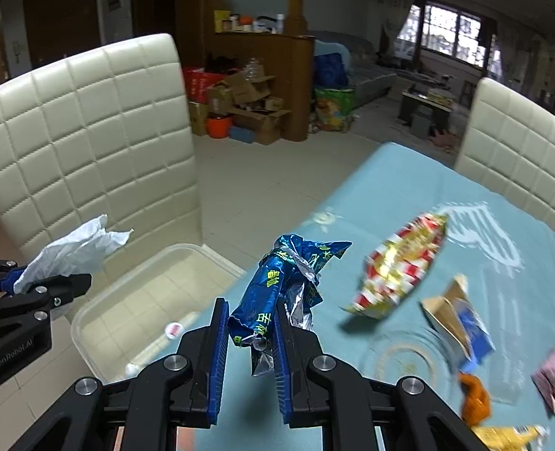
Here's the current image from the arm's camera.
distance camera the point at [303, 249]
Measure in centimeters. 15.0 centimeters
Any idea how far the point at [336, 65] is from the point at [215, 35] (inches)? 43.8 inches
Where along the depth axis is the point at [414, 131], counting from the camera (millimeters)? 2749 millimeters
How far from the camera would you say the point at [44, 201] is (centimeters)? 34.3 centimeters
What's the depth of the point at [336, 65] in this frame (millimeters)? 2351 millimeters
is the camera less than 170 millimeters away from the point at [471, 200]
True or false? false
